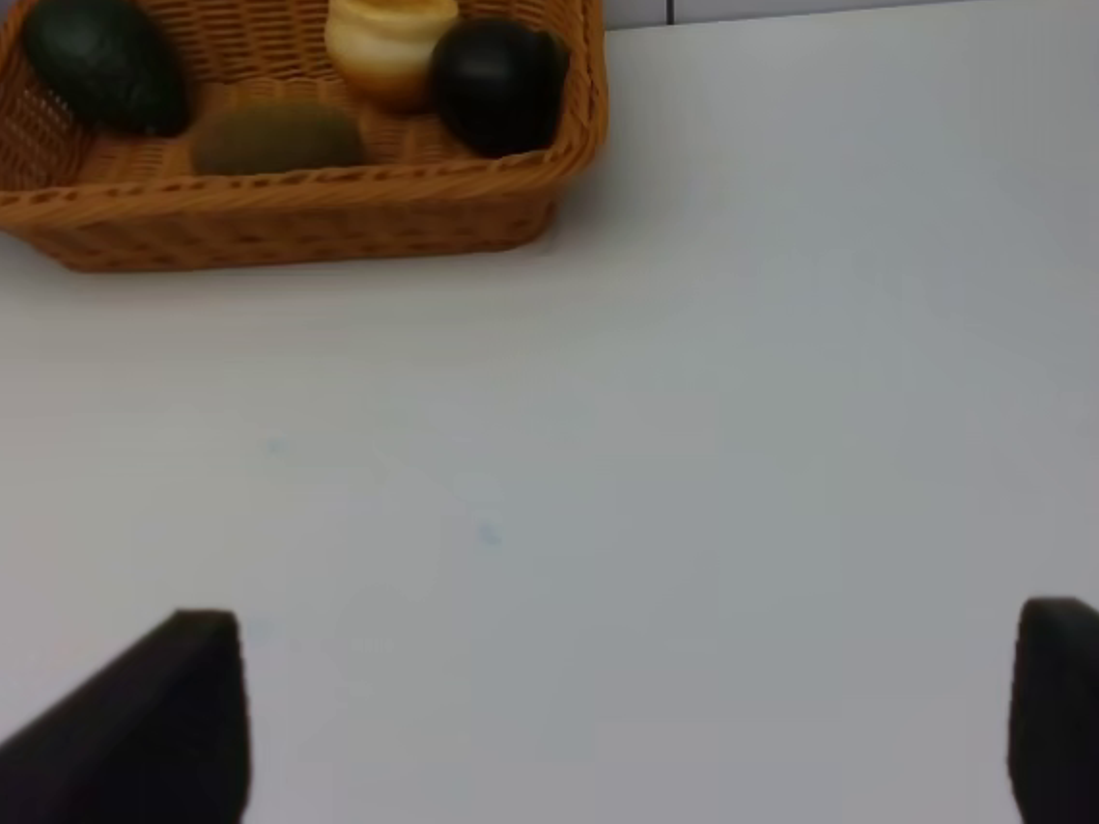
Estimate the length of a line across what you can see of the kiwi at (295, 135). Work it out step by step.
Physical size ≈ 7.8 cm
Endpoints: (192, 144), (358, 131)
Size in pixels = √((358 − 192)² + (144 − 131)²) = 167 px
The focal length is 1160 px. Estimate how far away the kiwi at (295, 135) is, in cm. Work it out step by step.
Distance = focal length × physical size / size in pixels = 1160 × 7.8 / 167 = 54.2 cm
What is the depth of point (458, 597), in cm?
43.0
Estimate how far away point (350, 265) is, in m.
0.561
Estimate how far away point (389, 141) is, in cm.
61.9
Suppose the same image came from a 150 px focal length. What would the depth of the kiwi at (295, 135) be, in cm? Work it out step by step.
Distance = focal length × physical size / size in pixels = 150 × 7.8 / 167 = 7.0 cm
